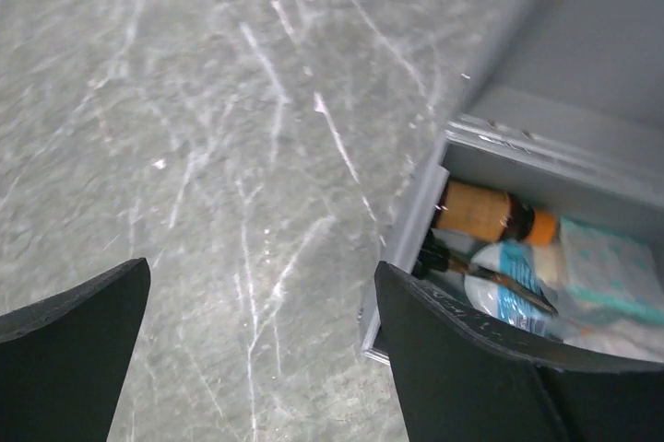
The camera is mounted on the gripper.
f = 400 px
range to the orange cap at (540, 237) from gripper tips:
28.4cm.
